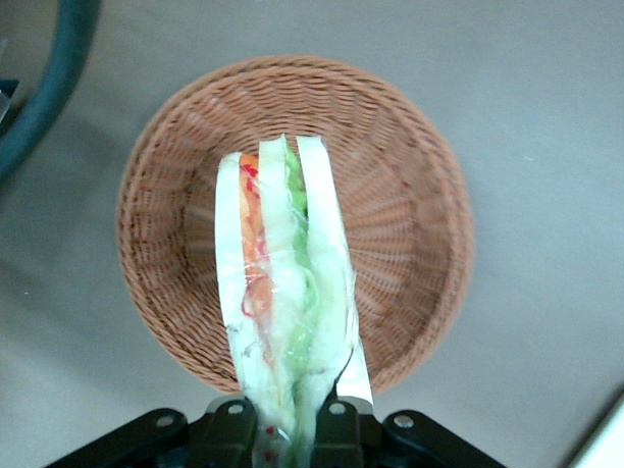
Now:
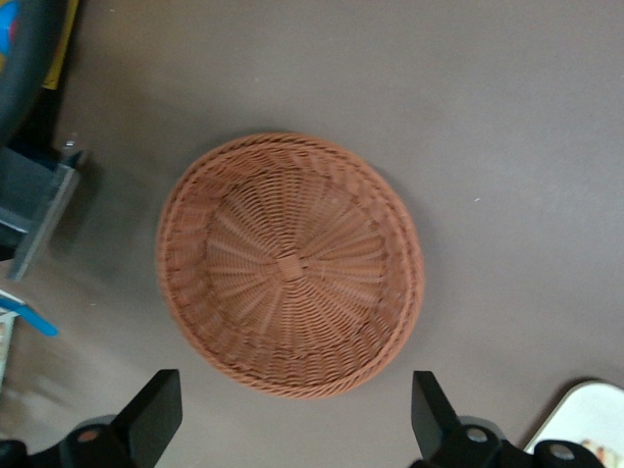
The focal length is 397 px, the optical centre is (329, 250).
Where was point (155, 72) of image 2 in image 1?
out of view
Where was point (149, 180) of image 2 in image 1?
[110, 129]
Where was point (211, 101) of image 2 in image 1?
[198, 25]
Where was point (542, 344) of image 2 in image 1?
[598, 338]
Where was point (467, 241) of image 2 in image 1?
[514, 210]
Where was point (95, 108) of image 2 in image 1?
[38, 29]
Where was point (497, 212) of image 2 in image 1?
[552, 175]
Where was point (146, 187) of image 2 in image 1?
[106, 137]
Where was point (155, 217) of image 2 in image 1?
[117, 178]
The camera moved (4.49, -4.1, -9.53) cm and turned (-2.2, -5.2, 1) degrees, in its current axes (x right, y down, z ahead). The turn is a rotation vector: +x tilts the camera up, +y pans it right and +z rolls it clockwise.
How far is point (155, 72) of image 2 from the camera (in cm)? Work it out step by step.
Same point in image 1: out of view, so can't triangulate
Estimated depth ≈ 44.3 cm
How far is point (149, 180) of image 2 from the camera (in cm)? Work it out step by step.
Same point in image 1: (110, 129)
Lens distortion: small
With the camera's turn undone = (110, 129) rotated by (2.2, 5.2, -1) degrees = (150, 121)
Shift in y = 121 − 180 = -59 px
Pixels from centre = 121 − 250 = -129 px
Depth = (focal length × move down − pixels from centre × move ahead) / shift = (397 × (-4.1) − (-129) × (-9.53)) / (-59) = (-1627.7 − 1229.37) / (-59) = -2857.07 / (-59) = 48.4 cm
